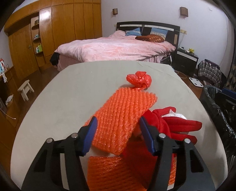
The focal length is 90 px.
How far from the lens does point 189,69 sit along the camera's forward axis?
139.3cm

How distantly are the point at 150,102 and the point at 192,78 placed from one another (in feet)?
6.457

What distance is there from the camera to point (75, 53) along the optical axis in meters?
0.656

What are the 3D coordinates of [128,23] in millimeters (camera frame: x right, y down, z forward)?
(285, -2189, 2062)

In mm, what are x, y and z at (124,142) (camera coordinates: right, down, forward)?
(7, 59, 106)

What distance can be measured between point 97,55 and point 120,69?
0.978ft

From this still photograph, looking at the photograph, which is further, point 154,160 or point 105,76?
point 105,76

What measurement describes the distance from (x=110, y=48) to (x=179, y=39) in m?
1.931

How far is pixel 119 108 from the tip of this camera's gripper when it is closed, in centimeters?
3.0

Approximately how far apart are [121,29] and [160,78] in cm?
283.7

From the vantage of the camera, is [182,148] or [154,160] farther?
[154,160]

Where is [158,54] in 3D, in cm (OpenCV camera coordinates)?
(52.3, -55.3, 101.7)

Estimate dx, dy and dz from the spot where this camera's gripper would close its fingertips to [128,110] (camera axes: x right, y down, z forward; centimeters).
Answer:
(1.6, -1.1, 1.7)

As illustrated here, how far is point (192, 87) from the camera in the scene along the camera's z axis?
1126mm

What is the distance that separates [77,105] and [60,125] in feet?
0.216

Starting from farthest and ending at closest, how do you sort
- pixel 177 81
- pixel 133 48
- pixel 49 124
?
pixel 133 48
pixel 177 81
pixel 49 124

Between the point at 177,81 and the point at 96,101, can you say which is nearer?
the point at 96,101

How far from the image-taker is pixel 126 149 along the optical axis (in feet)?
0.354

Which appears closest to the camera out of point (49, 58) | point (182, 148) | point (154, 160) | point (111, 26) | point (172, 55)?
point (182, 148)

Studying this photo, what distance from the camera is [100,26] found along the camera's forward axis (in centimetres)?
274.7

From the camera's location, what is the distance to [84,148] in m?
0.063

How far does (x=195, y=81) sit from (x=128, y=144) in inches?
74.87

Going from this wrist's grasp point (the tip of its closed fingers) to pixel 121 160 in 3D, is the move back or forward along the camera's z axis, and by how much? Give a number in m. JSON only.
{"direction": "back", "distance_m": 0.029}

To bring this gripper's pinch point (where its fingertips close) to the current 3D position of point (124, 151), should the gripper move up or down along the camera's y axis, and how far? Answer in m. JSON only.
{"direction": "down", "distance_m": 0.041}

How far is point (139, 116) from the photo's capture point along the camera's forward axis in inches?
5.18

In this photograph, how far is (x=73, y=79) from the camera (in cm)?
31.3

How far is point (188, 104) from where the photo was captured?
199 mm
